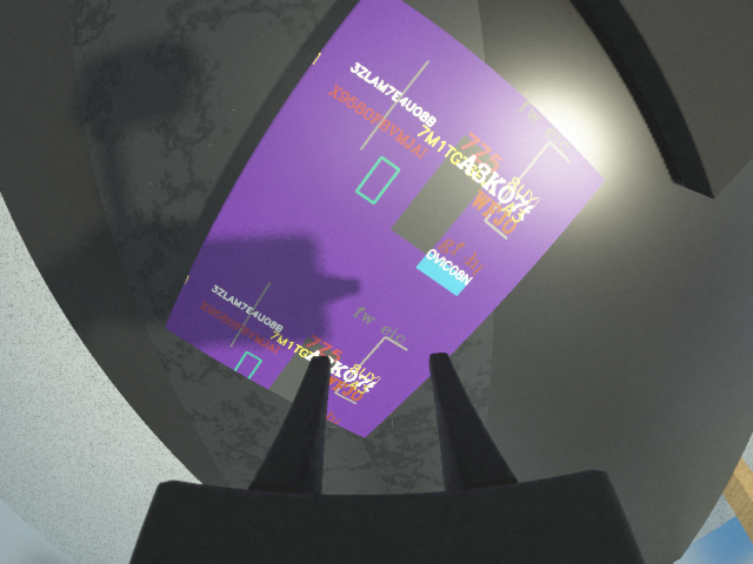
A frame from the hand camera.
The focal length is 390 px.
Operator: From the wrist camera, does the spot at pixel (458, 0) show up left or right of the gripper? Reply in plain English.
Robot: My answer: right.
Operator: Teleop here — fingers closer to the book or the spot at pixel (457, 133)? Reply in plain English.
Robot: I'd say the book.
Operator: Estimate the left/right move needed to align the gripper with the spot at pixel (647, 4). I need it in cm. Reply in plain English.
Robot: Looks like 13.1 cm right.
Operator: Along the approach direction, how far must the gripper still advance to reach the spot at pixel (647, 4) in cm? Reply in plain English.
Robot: 6.7 cm along the approach axis.
